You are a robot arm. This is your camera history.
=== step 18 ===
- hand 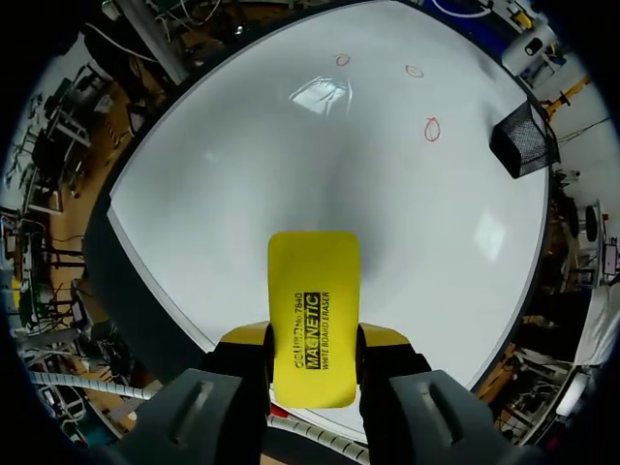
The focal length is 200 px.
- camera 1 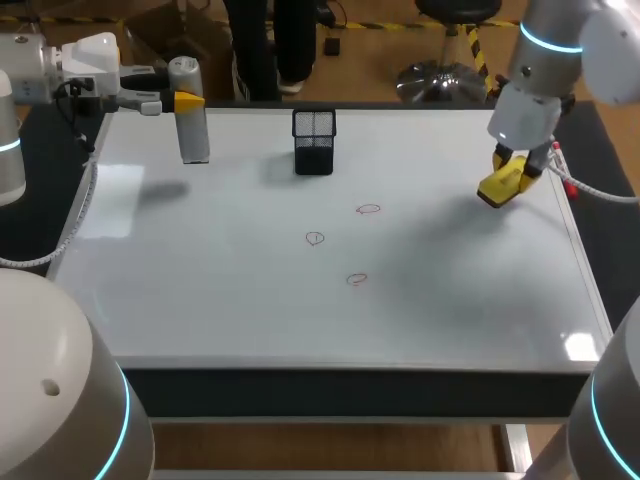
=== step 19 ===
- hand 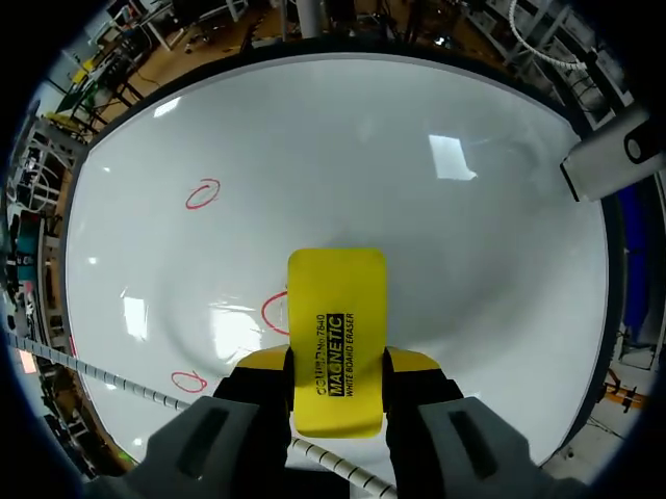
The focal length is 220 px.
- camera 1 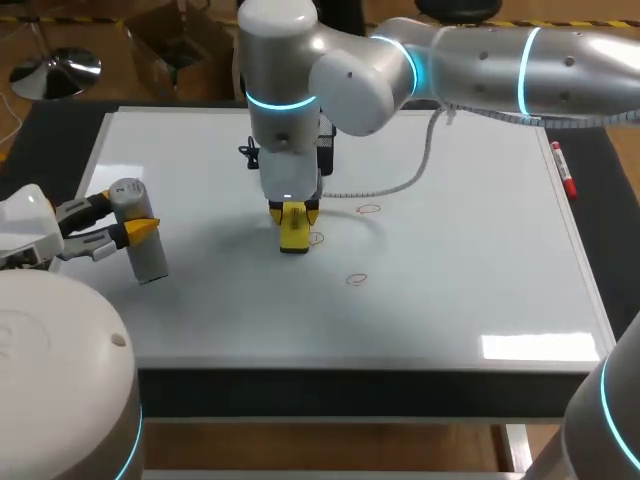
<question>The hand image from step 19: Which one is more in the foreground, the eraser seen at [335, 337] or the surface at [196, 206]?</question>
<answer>The eraser seen at [335, 337]</answer>
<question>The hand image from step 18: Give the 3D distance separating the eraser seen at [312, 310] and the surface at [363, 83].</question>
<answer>25.9 cm</answer>
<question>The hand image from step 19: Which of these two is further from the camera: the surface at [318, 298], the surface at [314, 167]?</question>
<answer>The surface at [314, 167]</answer>
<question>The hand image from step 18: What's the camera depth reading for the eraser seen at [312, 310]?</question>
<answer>9.1 cm</answer>
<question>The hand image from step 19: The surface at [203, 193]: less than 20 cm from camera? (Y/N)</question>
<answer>Y</answer>
